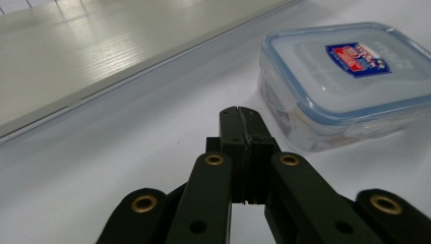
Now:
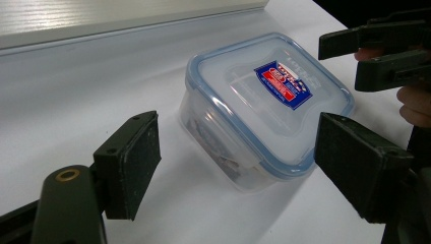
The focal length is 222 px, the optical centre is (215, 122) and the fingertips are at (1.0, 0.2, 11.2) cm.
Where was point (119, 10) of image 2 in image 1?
[172, 39]
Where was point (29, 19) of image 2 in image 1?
[111, 65]
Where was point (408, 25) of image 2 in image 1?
out of view
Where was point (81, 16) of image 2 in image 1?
[145, 52]
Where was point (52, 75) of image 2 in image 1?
[131, 105]
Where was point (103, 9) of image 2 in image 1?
[159, 42]
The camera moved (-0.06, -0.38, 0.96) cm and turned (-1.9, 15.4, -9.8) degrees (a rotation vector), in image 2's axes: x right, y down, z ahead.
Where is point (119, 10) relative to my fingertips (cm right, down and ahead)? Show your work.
Same point in image 1: (172, 39)
Lens distortion: small
Without the rotation = (172, 39) rotated by (1.9, -15.4, 9.8) degrees = (122, 11)
Disparity in x = 122 - 119 = 3 px, too small to triangulate
Depth ≈ 19.9 cm
Right of the camera = (x - centre x) · depth / focal length = (119 - 215) · 19.9 / 222 = -8.6 cm
Down from the camera = (y - centre y) · depth / focal length = (10 - 122) · 19.9 / 222 = -10.0 cm
Offset = (right, down, depth) - fingertips = (-8.6, -10.0, 19.9) - (1.0, 0.2, 11.2) = (-9.6, -10.2, 8.7) cm
Between the fingers? no
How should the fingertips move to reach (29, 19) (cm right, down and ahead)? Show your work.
Same point in image 1: (111, 65)
Lens distortion: small
Without the rotation = (111, 65) rotated by (1.9, -15.4, 9.8) degrees = (39, 20)
Disparity in x = 39 - 29 = 10 px
Pixels from centre = 39 - 215 = -176 px
Depth = (focal length · move right - pixels from centre · move ahead) / disparity = (222 · (-0.06) - (-176) · 0.96) / 10 = (-13.32 - (-168.96)) / 10 = 155.64 / 10 = 15.6 cm
Right of the camera = (x - centre x) · depth / focal length = (29 - 215) · 15.6 / 222 = -13.1 cm
Down from the camera = (y - centre y) · depth / focal length = (19 - 122) · 15.6 / 222 = -7.2 cm
Offset = (right, down, depth) - fingertips = (-13.1, -7.2, 15.6) - (1.0, 0.2, 11.2) = (-14.1, -7.4, 4.4) cm
Between the fingers? no
